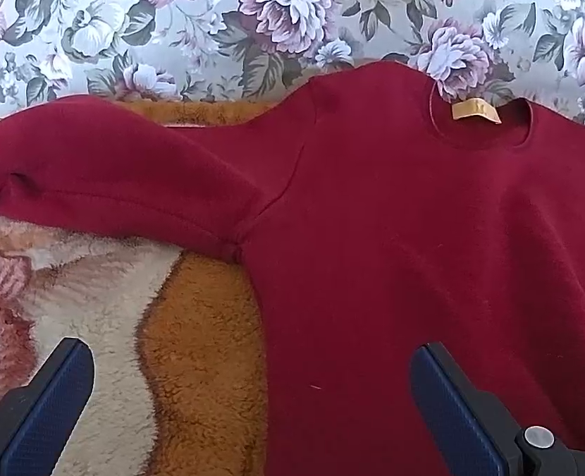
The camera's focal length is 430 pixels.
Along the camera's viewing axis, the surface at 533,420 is 15.3cm out.
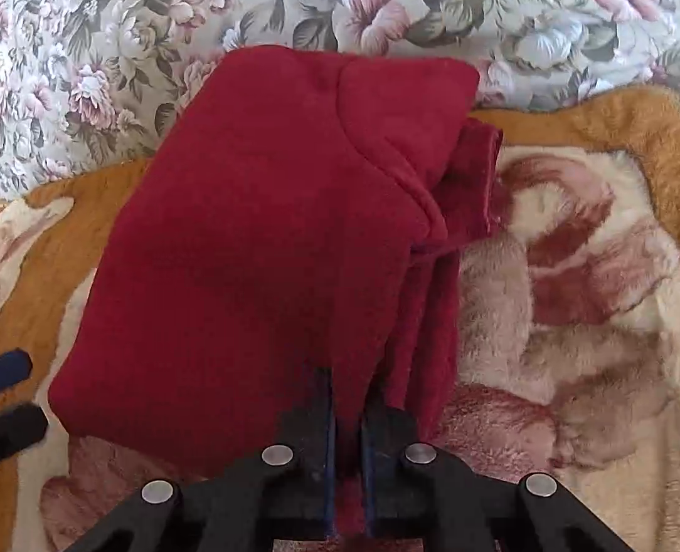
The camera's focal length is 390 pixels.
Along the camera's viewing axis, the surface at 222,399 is 12.1cm out.
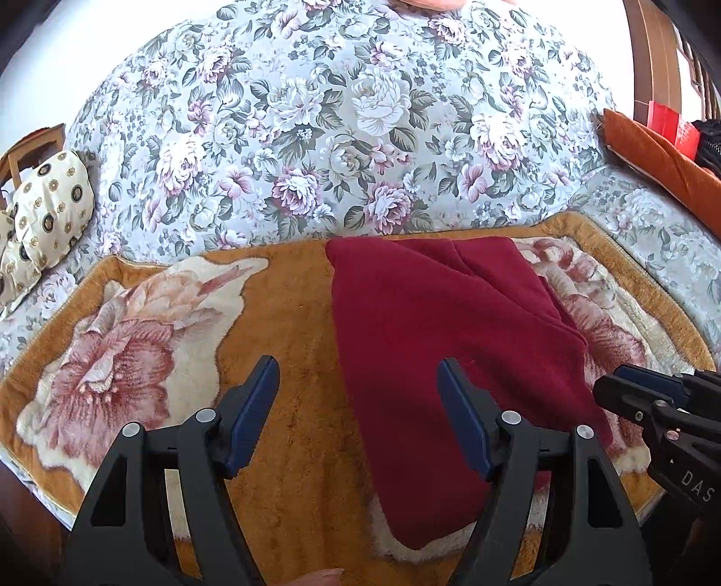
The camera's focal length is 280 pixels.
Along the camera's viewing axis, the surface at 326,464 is 17.1cm out.
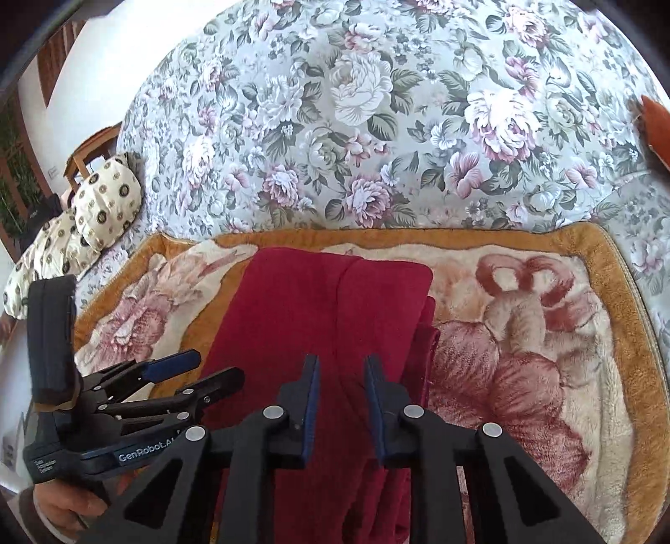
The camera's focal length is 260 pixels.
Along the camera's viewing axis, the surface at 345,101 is 32.4cm out.
